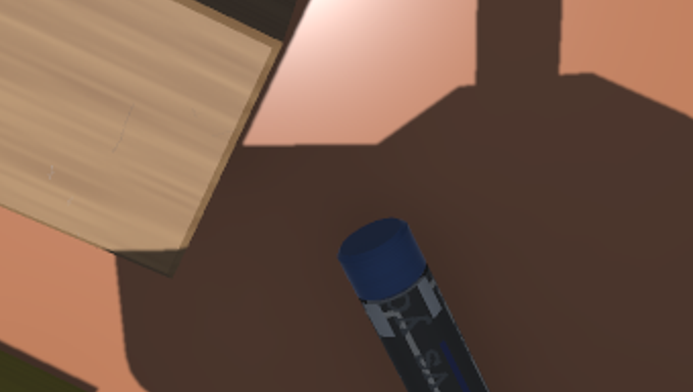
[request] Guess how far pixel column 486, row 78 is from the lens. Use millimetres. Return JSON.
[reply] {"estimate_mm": 186}
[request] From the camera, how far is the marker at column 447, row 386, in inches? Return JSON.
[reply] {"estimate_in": 7.6}
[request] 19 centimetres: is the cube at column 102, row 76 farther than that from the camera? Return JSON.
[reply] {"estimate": false}
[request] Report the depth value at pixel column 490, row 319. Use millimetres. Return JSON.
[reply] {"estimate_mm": 204}
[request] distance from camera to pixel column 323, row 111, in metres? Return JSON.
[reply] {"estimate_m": 0.188}
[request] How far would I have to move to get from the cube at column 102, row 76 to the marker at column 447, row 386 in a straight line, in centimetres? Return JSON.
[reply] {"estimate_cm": 9.1}
